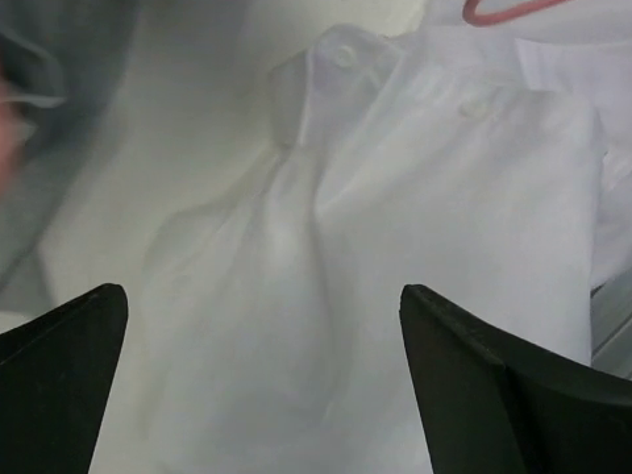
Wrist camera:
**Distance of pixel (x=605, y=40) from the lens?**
approximately 31.9 centimetres

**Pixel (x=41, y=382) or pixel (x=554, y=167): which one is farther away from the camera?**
pixel (x=554, y=167)

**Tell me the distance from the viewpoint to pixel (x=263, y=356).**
approximately 33.1 centimetres

